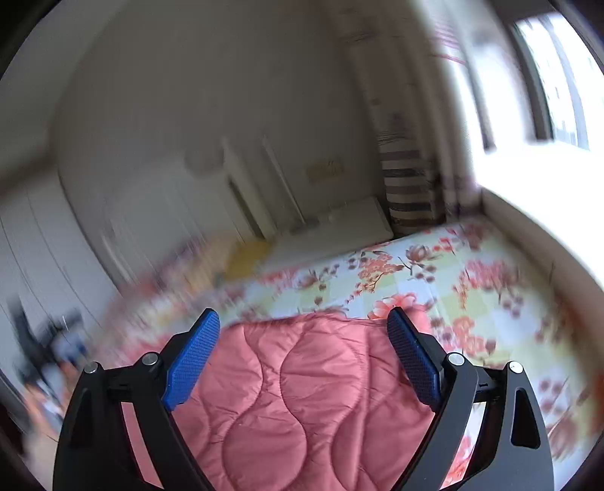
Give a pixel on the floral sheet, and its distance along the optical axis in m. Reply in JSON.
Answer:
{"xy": [434, 280], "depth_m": 0.319}

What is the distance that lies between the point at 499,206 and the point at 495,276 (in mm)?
143

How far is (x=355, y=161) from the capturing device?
3.404ft

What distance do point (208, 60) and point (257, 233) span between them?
1.02 metres

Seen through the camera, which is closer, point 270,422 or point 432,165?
point 270,422

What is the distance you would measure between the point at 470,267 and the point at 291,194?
0.96 metres

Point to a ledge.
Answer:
(536, 212)

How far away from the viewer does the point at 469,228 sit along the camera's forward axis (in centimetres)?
37.0

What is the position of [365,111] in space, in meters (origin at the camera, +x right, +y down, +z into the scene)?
(0.285, -0.633, 0.907)

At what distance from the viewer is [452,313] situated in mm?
255

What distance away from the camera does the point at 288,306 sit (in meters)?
0.42

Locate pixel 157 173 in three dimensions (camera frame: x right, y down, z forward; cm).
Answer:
(-89.1, -46.0, 115.4)

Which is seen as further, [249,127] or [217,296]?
[249,127]

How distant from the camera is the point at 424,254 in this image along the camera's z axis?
379mm

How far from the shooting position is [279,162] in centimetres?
107.9

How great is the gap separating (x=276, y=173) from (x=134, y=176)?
3.221 ft

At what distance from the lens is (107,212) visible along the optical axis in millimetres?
1357

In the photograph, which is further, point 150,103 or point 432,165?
point 150,103

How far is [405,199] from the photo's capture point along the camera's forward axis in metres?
0.76

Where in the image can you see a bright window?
[547, 83]
